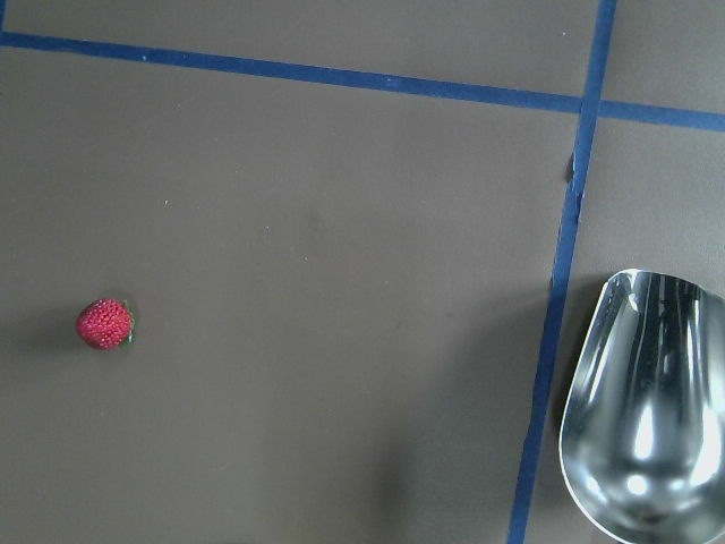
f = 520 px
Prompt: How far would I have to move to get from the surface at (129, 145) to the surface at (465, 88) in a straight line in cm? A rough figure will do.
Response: 22 cm.

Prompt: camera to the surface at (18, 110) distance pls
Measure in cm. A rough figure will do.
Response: 36 cm.

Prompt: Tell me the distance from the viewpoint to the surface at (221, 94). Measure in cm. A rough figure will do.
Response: 34 cm.

